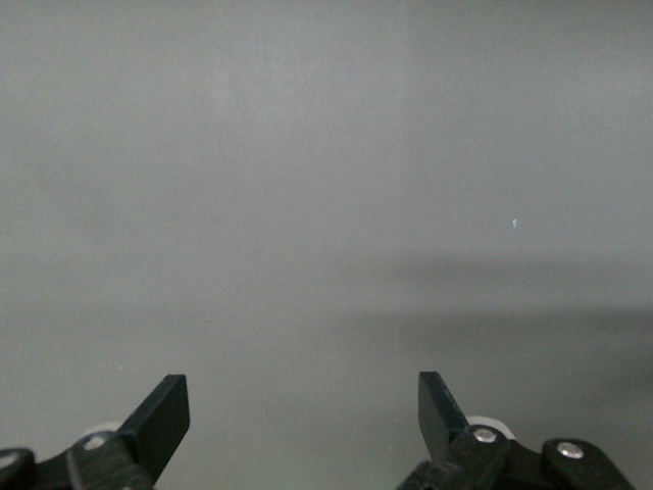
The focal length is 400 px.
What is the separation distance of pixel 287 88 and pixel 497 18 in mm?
234

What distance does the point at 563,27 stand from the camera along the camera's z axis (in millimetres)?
405

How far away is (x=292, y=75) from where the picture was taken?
443 millimetres

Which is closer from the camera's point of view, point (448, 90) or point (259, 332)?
point (448, 90)

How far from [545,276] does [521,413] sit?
7.16 inches

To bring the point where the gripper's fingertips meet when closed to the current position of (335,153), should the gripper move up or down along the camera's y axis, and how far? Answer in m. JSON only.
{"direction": "up", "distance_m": 0.172}

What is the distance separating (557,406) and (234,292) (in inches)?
17.01

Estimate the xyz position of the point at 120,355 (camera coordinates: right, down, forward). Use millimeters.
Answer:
(-288, 147, 541)

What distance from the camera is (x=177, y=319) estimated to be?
52.0cm

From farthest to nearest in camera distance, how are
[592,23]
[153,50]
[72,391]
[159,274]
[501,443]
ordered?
[72,391] > [159,274] > [153,50] > [592,23] > [501,443]

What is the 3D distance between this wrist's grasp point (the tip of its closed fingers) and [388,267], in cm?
32.5

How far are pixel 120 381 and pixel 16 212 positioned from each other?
0.26 m

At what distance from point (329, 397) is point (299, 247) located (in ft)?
0.67

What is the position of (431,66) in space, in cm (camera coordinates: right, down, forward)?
(11.0, -19.8, 42.6)

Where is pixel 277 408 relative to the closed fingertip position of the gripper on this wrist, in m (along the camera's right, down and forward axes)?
(-0.061, 0.153, 0.368)

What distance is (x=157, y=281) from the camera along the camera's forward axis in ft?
1.68

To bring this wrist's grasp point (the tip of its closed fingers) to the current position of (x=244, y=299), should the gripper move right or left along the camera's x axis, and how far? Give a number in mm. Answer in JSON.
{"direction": "left", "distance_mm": 98}

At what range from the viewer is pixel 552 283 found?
1.512 ft

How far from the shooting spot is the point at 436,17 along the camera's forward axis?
0.42m

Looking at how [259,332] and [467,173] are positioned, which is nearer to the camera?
[467,173]

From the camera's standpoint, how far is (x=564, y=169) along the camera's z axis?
434mm

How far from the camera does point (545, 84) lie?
418 millimetres

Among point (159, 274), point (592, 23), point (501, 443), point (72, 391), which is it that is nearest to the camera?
point (501, 443)

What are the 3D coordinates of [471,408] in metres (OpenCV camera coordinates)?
(0.182, 0.204, 0.504)

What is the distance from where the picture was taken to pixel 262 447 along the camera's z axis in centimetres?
54.8

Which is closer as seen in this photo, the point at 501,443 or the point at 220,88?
the point at 501,443

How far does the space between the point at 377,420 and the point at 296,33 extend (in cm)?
48.2
